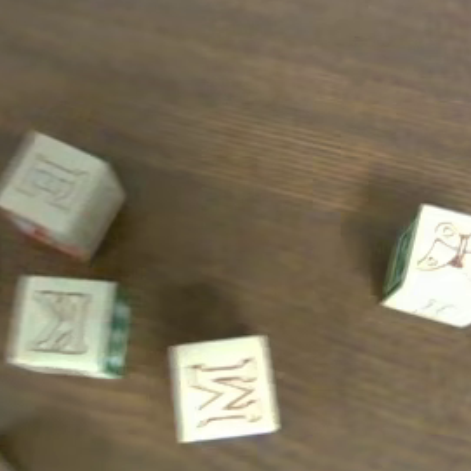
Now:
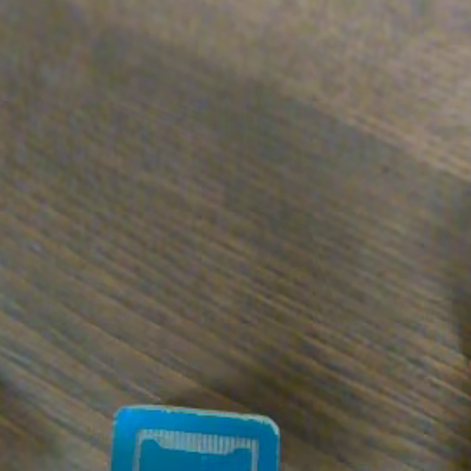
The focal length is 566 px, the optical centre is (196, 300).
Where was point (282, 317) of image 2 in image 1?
out of view
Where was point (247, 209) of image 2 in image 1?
out of view
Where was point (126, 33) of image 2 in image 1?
out of view
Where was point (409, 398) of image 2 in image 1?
out of view
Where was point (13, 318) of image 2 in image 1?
out of view
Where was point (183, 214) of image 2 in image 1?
out of view
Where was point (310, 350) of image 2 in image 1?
out of view
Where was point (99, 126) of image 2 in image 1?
out of view
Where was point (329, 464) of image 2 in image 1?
out of view
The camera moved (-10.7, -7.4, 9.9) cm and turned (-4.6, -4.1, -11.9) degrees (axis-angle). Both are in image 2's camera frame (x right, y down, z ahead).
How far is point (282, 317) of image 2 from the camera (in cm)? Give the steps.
Same point in image 1: out of view, so can't triangulate
Depth by eye ~ 13.5 cm
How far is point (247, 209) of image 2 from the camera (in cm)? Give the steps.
Same point in image 1: out of view, so can't triangulate
Depth by eye ~ 14.0 cm
